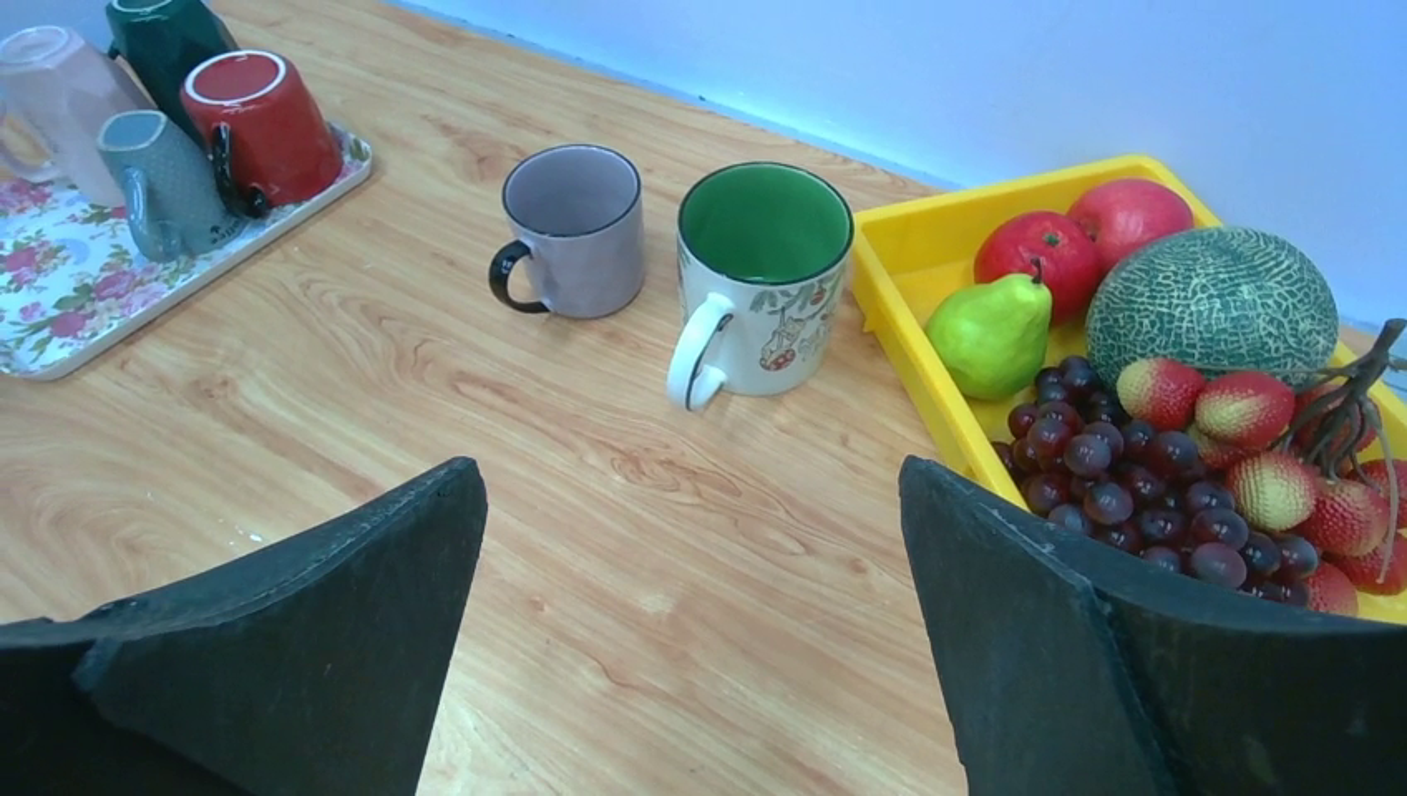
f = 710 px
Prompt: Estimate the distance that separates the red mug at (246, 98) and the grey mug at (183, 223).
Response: About 4.0 inches.

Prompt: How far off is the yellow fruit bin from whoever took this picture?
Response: About 19.8 inches.

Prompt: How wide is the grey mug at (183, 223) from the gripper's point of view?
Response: About 2.5 inches.

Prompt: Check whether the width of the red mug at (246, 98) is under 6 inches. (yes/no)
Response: Yes.

